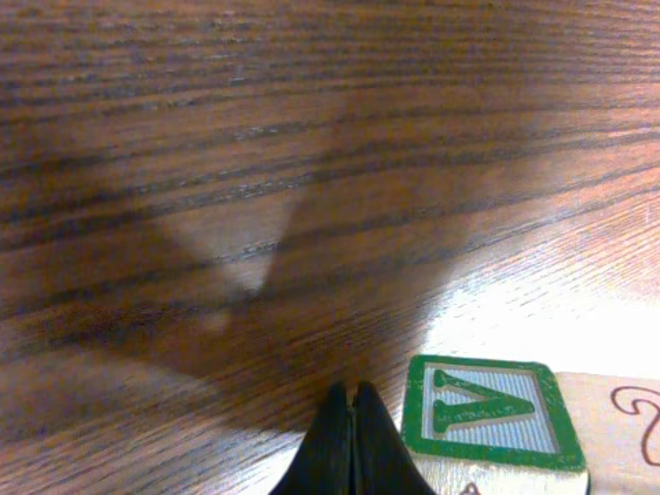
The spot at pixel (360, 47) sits 7.6 centimetres from the camera.
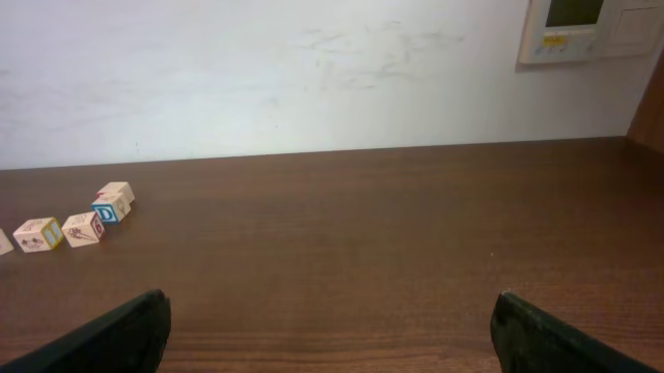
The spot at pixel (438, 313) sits 29.9 centimetres from the camera.
